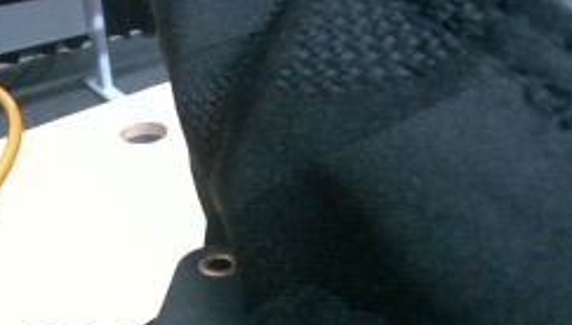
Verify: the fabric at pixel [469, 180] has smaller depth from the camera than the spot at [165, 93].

Yes

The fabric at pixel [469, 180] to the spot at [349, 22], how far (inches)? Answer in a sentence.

Measured point to point, the fabric at pixel [469, 180] and the spot at [349, 22] are 1.0 inches apart.

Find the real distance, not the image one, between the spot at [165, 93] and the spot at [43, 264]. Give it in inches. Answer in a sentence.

The real-world distance between the spot at [165, 93] and the spot at [43, 264] is approximately 11.6 inches.

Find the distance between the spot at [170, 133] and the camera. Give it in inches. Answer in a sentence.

From the lens, the spot at [170, 133] is about 20.9 inches away.

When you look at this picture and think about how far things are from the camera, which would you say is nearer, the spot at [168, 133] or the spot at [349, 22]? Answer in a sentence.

Checking the spot at [168, 133] against the spot at [349, 22], the one with less depth is the spot at [349, 22].

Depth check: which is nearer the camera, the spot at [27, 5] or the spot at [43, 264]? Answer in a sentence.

From the camera's viewpoint, the closer of the spot at [27, 5] and the spot at [43, 264] is the spot at [43, 264].

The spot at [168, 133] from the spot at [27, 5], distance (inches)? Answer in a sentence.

From the spot at [168, 133] to the spot at [27, 5] it is 55.3 inches.

